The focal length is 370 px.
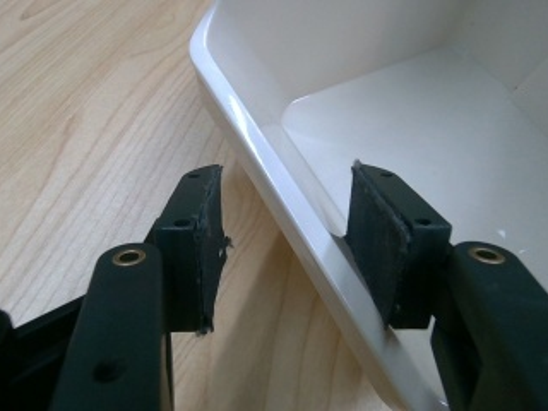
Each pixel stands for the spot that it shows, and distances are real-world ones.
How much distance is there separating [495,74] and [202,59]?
17.2 cm

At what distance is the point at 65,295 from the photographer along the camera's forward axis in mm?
129

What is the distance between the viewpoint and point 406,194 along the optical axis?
88 mm

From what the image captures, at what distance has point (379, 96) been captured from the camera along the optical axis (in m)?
0.19

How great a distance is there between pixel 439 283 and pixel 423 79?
152 millimetres

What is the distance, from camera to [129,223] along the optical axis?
0.475 ft

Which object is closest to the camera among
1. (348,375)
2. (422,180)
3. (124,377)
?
(124,377)

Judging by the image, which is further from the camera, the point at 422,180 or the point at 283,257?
the point at 422,180

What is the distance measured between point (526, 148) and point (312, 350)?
0.481ft

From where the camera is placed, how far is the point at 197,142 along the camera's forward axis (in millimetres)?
167

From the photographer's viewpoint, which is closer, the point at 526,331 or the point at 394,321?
the point at 526,331

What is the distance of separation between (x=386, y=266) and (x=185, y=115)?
0.408ft

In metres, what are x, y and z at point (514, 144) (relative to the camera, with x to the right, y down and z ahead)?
(0.119, -0.030, 0.186)

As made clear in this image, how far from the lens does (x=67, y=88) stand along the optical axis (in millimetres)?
173

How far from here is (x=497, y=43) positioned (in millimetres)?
195

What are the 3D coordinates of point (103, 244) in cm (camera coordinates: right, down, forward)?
(-6.5, 1.5, 13.9)

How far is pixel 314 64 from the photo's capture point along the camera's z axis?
0.17 m
